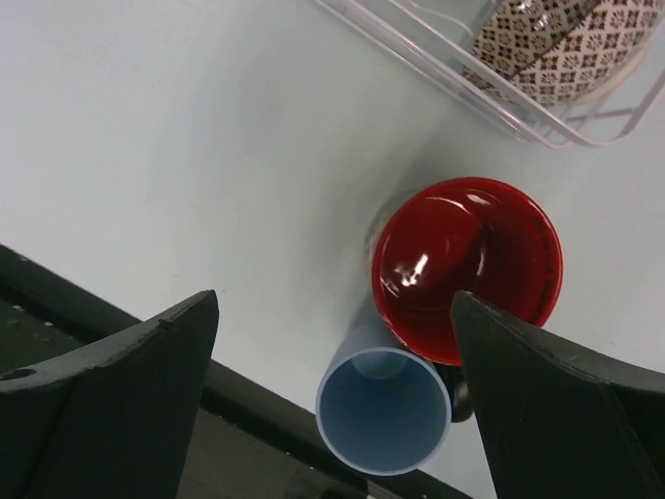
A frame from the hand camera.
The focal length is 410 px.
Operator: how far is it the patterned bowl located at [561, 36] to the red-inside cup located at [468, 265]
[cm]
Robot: About 15.7 centimeters
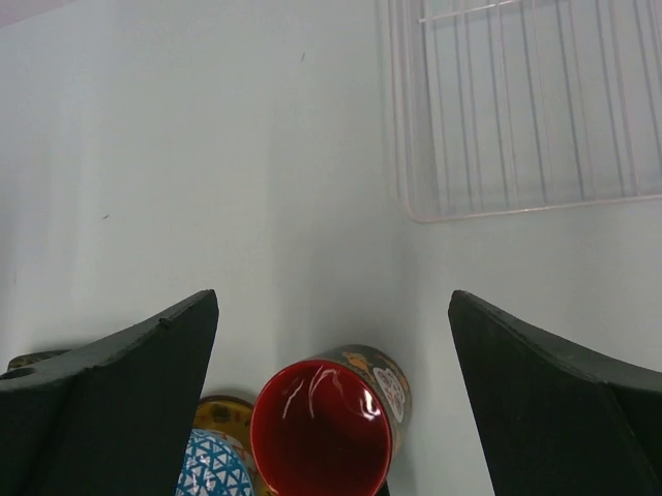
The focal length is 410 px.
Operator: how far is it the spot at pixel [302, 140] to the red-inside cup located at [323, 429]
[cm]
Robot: About 28.7 centimeters
